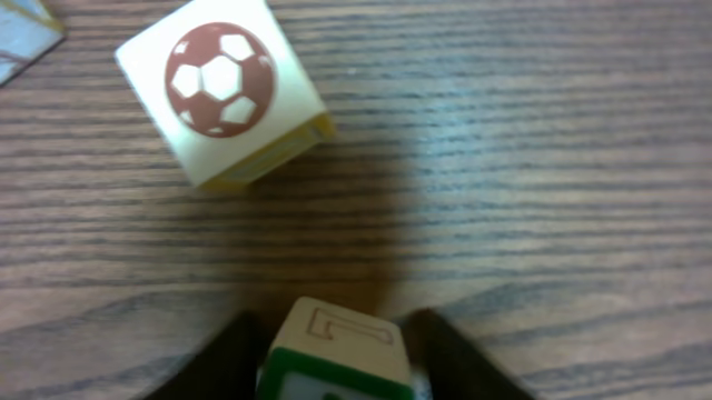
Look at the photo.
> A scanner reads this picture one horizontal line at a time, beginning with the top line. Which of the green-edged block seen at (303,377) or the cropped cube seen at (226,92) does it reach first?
The cropped cube
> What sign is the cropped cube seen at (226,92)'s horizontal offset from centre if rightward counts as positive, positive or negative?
Negative
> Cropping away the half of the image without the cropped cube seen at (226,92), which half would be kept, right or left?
Left
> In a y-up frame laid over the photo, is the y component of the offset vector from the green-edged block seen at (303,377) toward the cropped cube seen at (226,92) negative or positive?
Positive
